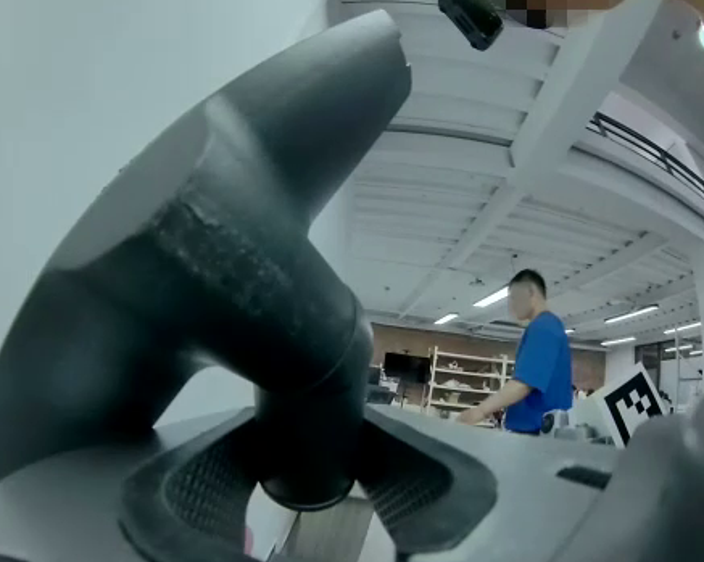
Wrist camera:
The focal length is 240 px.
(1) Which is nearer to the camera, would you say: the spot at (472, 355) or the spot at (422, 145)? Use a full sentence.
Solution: Between the spot at (472, 355) and the spot at (422, 145), the one more in the foreground is the spot at (422, 145).
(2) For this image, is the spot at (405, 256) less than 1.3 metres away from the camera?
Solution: Nope
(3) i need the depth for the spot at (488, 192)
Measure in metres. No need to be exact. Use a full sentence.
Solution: The spot at (488, 192) has a depth from the camera of 1.9 metres.
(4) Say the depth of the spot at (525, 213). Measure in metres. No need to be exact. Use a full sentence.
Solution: Seen from the camera, the spot at (525, 213) lies at a depth of 2.0 metres.
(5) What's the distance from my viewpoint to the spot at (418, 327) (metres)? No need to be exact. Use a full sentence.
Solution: The camera is separated from the spot at (418, 327) by 5.6 metres.
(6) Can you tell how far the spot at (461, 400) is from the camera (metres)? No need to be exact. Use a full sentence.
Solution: The distance between the lens and the spot at (461, 400) is 5.1 metres.
